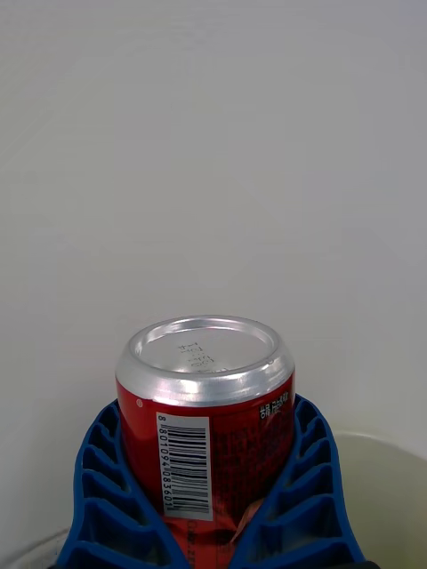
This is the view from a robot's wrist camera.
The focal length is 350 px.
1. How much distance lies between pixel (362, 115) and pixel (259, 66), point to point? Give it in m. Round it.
0.10 m
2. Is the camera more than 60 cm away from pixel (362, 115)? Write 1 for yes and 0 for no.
0
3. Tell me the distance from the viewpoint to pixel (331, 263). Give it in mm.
293 mm
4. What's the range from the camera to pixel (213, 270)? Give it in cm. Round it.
24 cm
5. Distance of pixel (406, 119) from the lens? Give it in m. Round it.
0.30 m
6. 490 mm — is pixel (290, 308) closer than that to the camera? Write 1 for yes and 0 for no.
1
